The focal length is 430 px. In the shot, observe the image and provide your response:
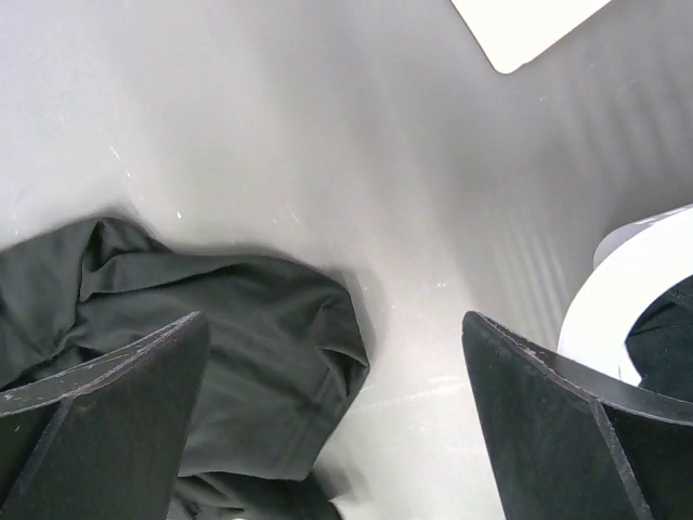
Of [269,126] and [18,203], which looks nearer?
[269,126]

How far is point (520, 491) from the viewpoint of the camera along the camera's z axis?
0.340ft

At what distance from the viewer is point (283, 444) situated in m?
0.257

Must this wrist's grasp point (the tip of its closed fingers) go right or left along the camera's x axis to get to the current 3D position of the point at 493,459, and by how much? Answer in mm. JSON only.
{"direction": "right", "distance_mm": 46}

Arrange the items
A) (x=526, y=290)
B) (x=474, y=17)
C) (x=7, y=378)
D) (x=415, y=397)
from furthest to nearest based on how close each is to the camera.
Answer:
(x=7, y=378) > (x=415, y=397) > (x=526, y=290) > (x=474, y=17)

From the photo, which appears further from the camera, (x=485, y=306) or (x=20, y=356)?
(x=20, y=356)

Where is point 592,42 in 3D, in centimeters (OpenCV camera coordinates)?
(9.9, -8.9, 16.9)

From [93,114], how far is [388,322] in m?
0.194

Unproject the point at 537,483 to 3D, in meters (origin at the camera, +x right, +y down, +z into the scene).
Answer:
(0.043, 0.050, 0.095)

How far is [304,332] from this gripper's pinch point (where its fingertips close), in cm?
8.1

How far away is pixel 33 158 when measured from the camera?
243 millimetres

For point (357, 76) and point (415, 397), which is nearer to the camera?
point (357, 76)

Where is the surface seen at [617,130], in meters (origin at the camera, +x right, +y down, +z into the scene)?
(0.115, -0.056, 0.177)

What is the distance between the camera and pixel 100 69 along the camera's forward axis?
217 millimetres

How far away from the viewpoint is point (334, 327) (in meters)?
0.225

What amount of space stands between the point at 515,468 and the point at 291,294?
0.472 feet

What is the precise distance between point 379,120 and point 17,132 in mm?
208

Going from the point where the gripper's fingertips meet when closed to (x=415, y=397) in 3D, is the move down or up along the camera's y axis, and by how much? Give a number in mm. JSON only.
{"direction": "down", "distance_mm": 56}

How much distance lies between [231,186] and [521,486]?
185mm

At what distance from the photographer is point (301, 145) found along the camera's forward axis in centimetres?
20.8

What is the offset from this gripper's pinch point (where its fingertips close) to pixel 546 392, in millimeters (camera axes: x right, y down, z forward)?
(47, 8, -59)

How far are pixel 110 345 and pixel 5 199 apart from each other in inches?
4.32

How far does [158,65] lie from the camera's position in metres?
0.210

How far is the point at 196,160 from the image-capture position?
0.729ft

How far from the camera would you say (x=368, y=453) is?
0.262m

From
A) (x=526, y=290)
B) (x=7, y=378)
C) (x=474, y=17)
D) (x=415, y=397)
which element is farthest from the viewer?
(x=7, y=378)

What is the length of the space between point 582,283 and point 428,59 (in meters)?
0.126
